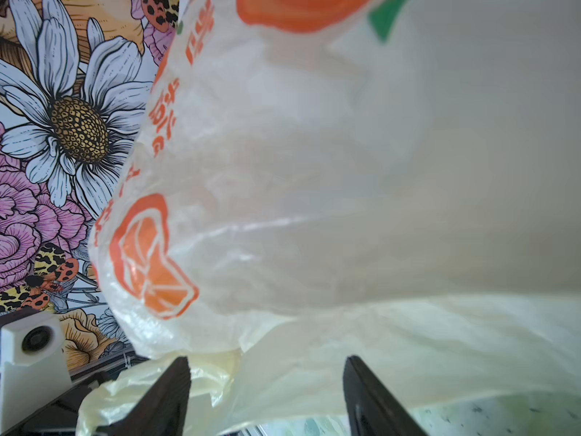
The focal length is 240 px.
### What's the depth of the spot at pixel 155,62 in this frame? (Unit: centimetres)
44.5 centimetres

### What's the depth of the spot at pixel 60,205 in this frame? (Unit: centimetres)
41.1 centimetres

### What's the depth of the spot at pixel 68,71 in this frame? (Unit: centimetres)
36.0 centimetres

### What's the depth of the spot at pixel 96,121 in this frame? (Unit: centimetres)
40.9 centimetres

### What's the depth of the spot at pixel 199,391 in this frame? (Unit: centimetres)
15.6 centimetres

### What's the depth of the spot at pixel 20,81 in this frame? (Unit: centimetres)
32.7 centimetres

